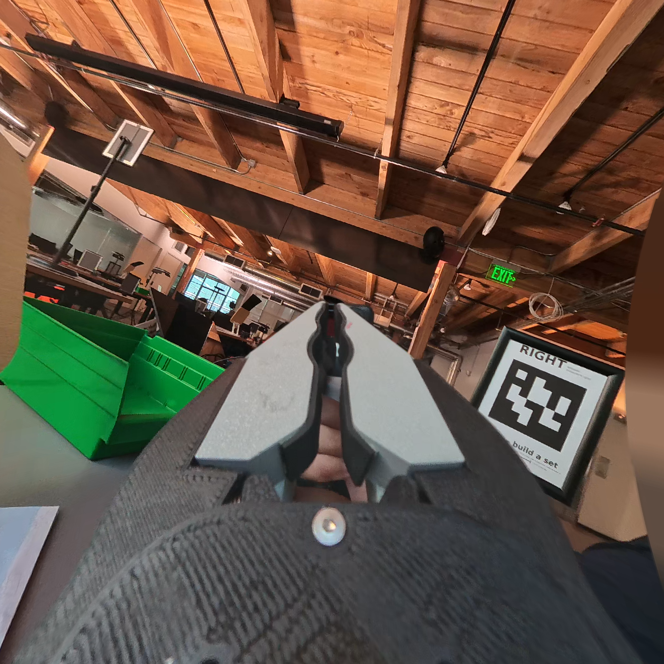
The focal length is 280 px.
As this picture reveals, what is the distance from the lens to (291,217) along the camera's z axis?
445.1 cm

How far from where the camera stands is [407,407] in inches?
3.06

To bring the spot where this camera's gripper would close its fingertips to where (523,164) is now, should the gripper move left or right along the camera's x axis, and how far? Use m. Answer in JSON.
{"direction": "right", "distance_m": 1.701}

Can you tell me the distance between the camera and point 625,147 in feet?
7.294

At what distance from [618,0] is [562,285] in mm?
2884

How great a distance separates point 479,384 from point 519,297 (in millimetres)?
4635

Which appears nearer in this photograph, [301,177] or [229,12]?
[229,12]

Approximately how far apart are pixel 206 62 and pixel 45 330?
4.198 meters

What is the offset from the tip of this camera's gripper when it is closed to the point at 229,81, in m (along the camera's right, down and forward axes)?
(-1.182, -2.869, 3.050)

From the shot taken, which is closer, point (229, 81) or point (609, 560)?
point (609, 560)

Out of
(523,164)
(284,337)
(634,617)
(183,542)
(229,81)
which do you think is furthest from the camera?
(229,81)

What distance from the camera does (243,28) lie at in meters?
2.601

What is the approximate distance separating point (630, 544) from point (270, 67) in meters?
3.701

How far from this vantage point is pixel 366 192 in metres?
4.034

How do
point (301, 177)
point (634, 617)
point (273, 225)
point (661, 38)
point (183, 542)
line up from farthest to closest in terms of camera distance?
point (273, 225) → point (301, 177) → point (661, 38) → point (634, 617) → point (183, 542)

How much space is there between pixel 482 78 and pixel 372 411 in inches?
122.36

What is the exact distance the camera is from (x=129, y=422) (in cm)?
27.8

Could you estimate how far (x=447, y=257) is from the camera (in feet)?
12.724

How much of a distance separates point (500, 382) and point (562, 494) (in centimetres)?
24.7

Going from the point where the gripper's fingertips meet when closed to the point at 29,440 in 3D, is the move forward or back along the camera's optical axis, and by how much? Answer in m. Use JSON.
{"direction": "forward", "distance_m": 0.115}

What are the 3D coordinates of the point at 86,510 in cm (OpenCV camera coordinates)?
(-19.1, 13.9, 21.7)

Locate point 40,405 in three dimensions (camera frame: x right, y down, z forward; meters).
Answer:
(-0.328, 0.082, 0.314)

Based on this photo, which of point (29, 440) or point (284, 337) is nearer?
point (284, 337)

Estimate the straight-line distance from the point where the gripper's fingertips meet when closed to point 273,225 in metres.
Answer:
4.763

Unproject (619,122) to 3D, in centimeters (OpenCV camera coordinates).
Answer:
(220.8, -161.1, 213.9)

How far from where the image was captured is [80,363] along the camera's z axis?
30.0 cm

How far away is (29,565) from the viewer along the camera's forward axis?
0.526ft
